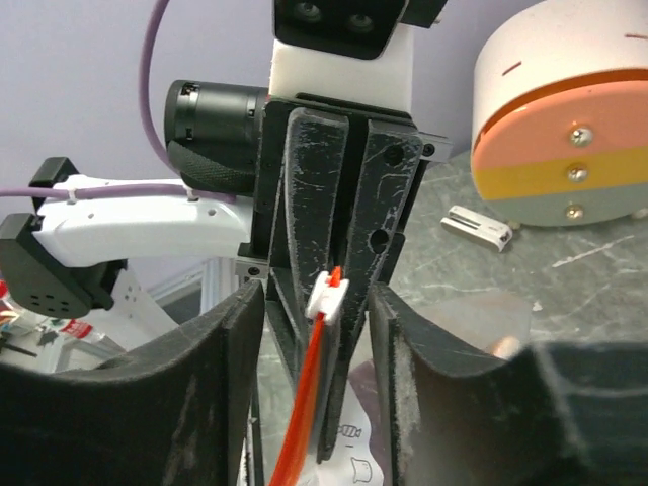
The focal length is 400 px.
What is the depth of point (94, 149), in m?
0.615
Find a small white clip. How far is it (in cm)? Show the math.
Position in the image: (327, 298)
Edges: (311, 292), (340, 303)
Size in the image = sqrt((340 - 311)**2 + (303 - 292)**2) = 31 px
Real size ~ 1.1 cm
Depth = focal length * real size / size in the image = 400 * 1.1 / 31 = 14.2 cm
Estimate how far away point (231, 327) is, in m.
0.105
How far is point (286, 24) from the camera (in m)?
0.138
